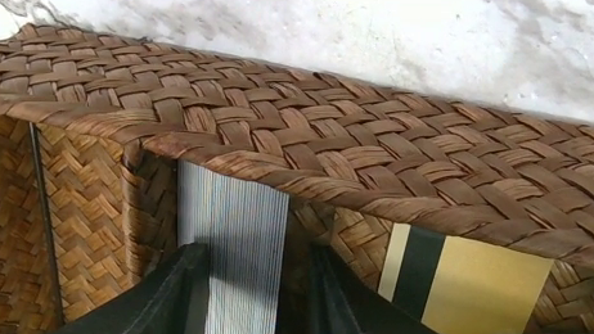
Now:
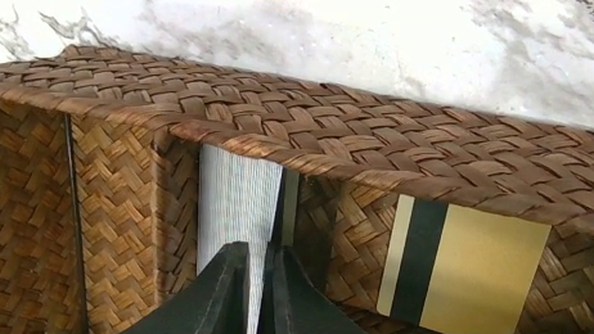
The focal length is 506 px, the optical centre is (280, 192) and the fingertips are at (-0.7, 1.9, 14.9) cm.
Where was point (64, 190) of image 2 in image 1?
[30, 184]
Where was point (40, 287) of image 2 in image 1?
[9, 289]
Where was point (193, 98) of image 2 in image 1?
[169, 100]
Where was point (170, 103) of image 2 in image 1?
[142, 108]
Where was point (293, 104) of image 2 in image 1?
[285, 105]
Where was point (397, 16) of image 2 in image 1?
out of view
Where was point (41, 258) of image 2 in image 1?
[8, 259]
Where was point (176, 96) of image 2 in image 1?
[149, 98]
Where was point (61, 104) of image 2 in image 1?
[12, 110]
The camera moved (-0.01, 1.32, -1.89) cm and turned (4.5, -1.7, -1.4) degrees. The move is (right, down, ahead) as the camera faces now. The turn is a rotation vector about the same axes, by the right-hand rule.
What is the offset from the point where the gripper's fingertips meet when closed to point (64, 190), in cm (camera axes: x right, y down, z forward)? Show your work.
Same point in image 1: (30, 184)
Lens distortion: small
Corrected for the turn = (30, 184) rotated by (-4.5, 1.7, 1.4) degrees = (48, 218)
Disparity in y = 218 − 190 = 28 px
Pixels from centre = 218 − 192 = 26 px
Depth = (focal length × move down − pixels from centre × move ahead) ÷ disparity = (506 × 1.32 − 26 × (-1.89)) ÷ 28 = (667.92 − (-49.14)) ÷ 28 = 717.06 ÷ 28 = 25.6 cm
Right of the camera = (x − centre x) × depth ÷ focal length = (64 − 280) × 25.6 ÷ 506 = -10.9 cm
Down from the camera = (y − centre y) × depth ÷ focal length = (190 − 192) × 25.6 ÷ 506 = -0.1 cm
Offset = (right, down, depth) − fingertips = (-10.9, -0.1, 25.6) − (-0.7, 1.9, 14.9) = (-10.2, -2.0, 10.7) cm
Between the fingers? no
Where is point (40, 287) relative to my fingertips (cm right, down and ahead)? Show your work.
Same point in image 1: (9, 289)
Lens distortion: small
Corrected for the turn = (9, 289) rotated by (-4.5, 1.7, 1.4) degrees = (21, 323)
Disparity in y = 323 − 287 = 36 px
Pixels from centre = 323 − 192 = 131 px
Depth = (focal length × move down − pixels from centre × move ahead) ÷ disparity = (506 × 1.32 − 131 × (-1.89)) ÷ 36 = (667.92 − (-247.59)) ÷ 36 = 915.51 ÷ 36 = 25.4 cm
Right of the camera ≈ -12.2 cm
Down from the camera ≈ 4.8 cm
Offset = (right, down, depth) − fingertips = (-12.2, 4.8, 25.4) − (-0.7, 1.9, 14.9) = (-11.5, 2.9, 10.5) cm
Between the fingers? no
